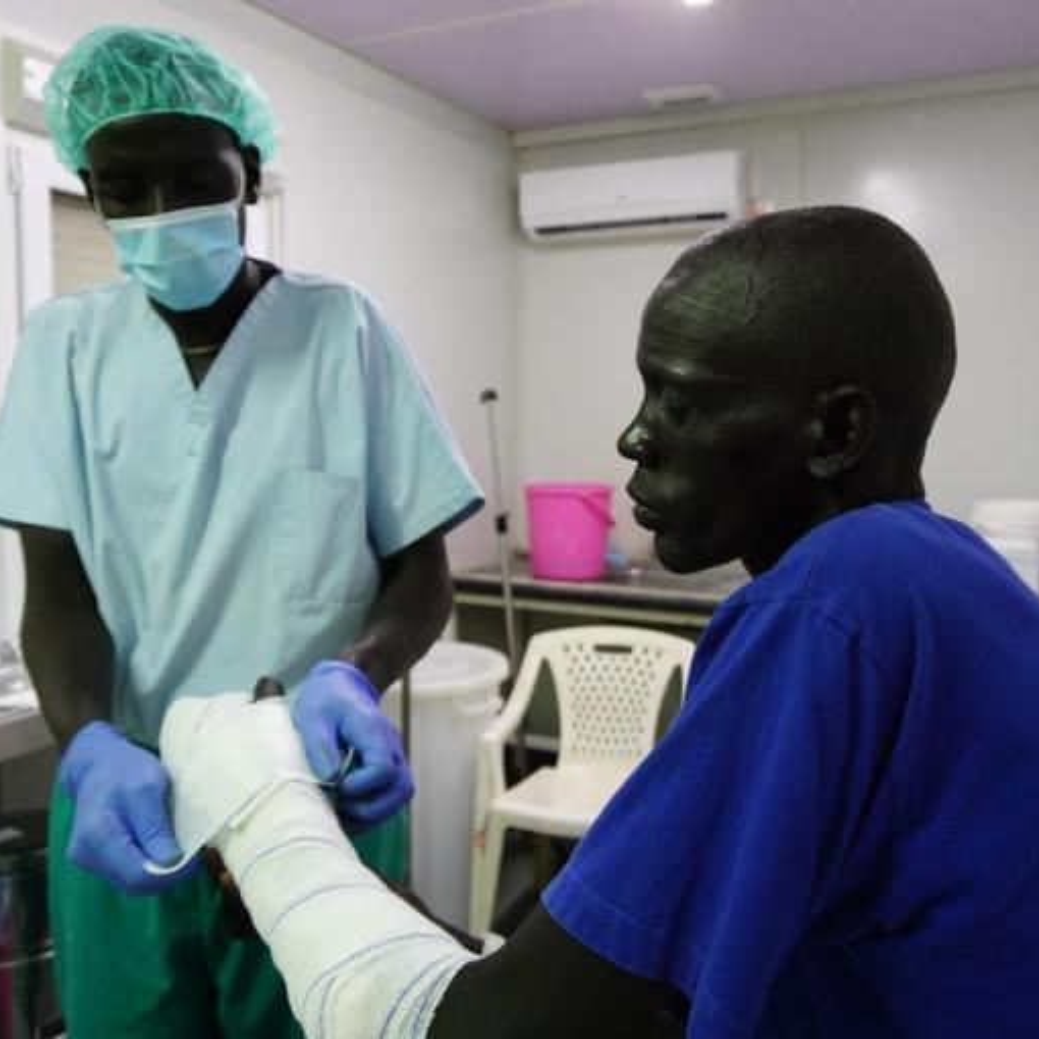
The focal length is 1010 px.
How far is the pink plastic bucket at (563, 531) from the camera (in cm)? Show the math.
Endpoints: (569, 482), (569, 581)
Physical span ~ 31.4 cm
Span in the image = 581 - 482 = 99 px
Depth = focal length * physical span / span in the image = 1010 * 31.4 / 99 = 320.3 cm
